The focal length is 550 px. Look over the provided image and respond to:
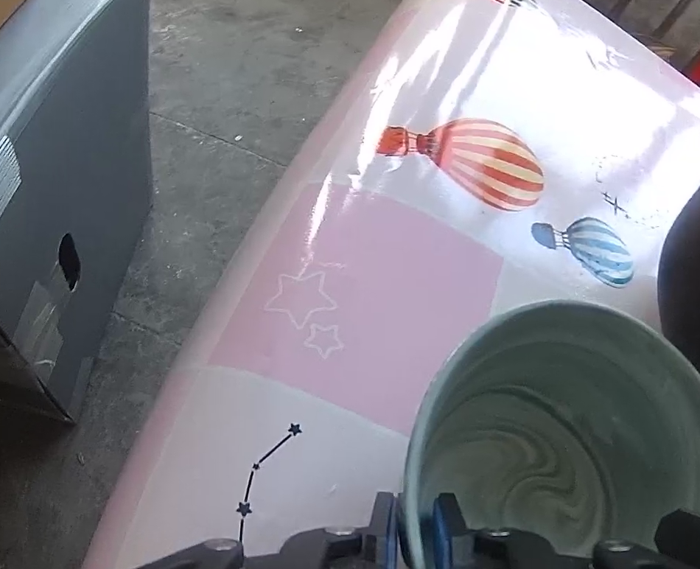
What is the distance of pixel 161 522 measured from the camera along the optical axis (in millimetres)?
154

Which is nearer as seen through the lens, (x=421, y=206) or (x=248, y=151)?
(x=421, y=206)

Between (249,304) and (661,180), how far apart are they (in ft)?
0.862

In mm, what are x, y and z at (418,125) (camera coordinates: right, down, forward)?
(32, -79, 262)

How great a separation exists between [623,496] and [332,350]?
0.381 ft

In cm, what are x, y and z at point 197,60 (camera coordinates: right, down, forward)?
(-29.4, -43.2, 96.2)

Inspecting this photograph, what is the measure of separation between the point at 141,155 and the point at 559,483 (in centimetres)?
62.1

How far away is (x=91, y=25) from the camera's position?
39.5cm

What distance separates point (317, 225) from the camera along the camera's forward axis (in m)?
0.220

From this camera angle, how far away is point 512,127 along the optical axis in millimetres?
282

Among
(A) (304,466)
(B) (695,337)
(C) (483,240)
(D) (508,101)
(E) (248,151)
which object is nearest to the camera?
(A) (304,466)

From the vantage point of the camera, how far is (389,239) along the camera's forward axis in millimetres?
223

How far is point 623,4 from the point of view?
52.91 inches

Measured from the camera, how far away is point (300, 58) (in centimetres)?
102.2

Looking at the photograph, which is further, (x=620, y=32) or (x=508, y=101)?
(x=620, y=32)

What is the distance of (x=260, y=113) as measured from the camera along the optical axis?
0.919 meters

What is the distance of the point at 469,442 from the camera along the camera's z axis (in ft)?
0.567

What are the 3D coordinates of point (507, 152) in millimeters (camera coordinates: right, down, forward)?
(79, -70, 270)

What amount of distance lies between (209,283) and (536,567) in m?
0.697

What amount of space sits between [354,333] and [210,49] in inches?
38.08

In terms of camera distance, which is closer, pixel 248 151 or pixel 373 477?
pixel 373 477

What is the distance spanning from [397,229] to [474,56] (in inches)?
6.00

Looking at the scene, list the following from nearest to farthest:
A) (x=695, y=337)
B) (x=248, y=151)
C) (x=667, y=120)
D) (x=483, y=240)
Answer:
(x=695, y=337)
(x=483, y=240)
(x=667, y=120)
(x=248, y=151)
